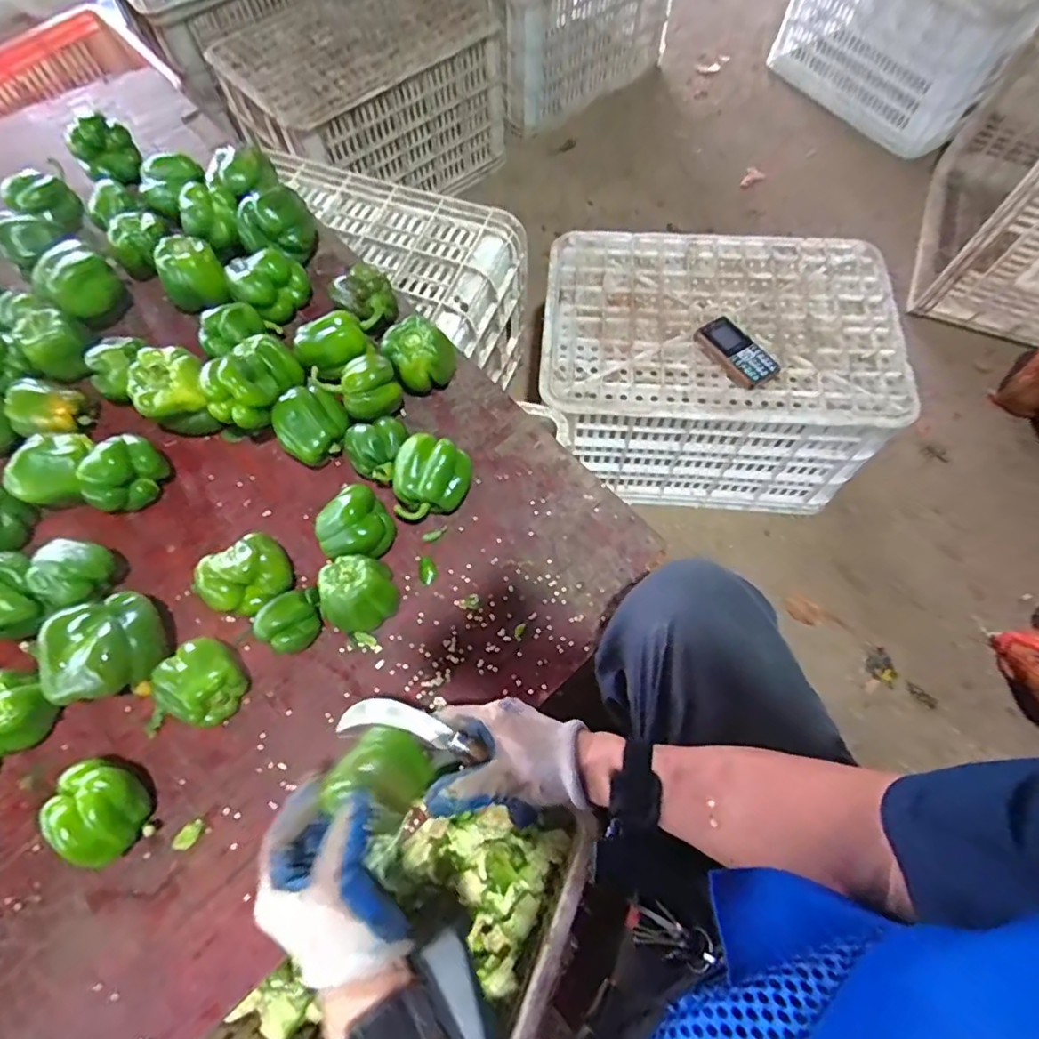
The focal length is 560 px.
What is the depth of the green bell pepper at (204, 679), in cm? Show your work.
Endpoints: (148, 685), (250, 685)
Actual span ≈ 9.8 cm
Apparent span = 250 − 148 = 102 px
Distance = focal length × actual span ÷ apparent span = 560 × 9.8 ÷ 102 = 53.8 cm
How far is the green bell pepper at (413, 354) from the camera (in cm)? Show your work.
Endpoints: (398, 321), (442, 389)
Actual span ≈ 9.9 cm
Apparent span = √((442 − 398)² + (389 − 321)²) = 81 px
Distance = focal length × actual span ÷ apparent span = 560 × 9.9 ÷ 81 = 68.4 cm
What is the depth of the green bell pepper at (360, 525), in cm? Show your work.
Endpoints: (314, 527), (396, 527)
Actual span ≈ 8.8 cm
Apparent span = 396 − 314 = 82 px
Distance = focal length × actual span ÷ apparent span = 560 × 8.8 ÷ 82 = 60.1 cm
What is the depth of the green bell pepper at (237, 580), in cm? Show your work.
Endpoints: (201, 600), (287, 553)
Actual span ≈ 10.1 cm
Apparent span = √((287 − 201)² + (600 − 553)²) = 98 px
Distance = focal length × actual span ÷ apparent span = 560 × 10.1 ÷ 98 = 57.7 cm
